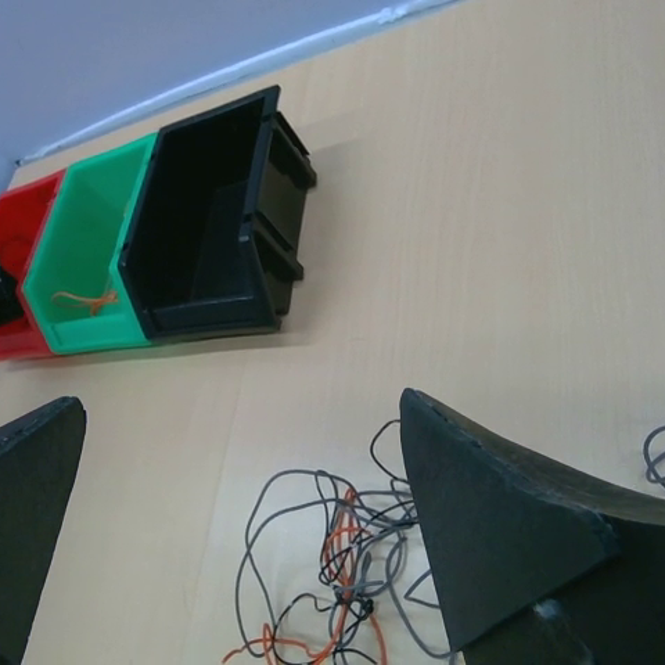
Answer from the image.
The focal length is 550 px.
For a two-finger grasp, how wide is the black plastic bin at <211, 269> (cm)?
Answer: 13.0 cm
The black plastic bin at <211, 269>, length end to end (cm)?
Answer: 18.4 cm
Find the depth of the green bin at <85, 232>. In cm, please.
Answer: 53.2 cm
